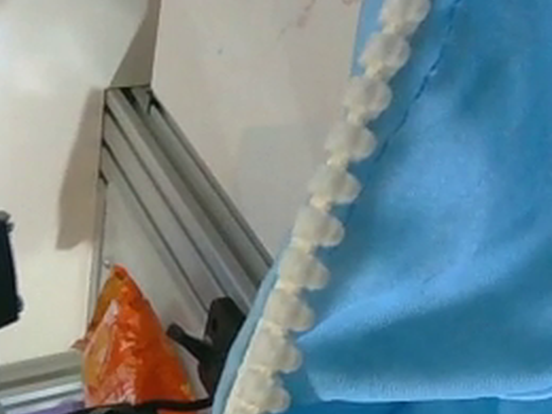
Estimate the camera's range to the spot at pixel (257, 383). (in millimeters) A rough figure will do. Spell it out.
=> seventy-one millimetres
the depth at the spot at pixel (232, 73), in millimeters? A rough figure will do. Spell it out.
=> four hundred forty-seven millimetres
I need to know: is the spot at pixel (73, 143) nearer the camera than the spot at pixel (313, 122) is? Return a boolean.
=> false
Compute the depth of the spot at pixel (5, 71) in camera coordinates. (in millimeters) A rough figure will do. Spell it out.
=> five hundred seventy-eight millimetres
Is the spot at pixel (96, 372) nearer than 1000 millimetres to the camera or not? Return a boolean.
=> true
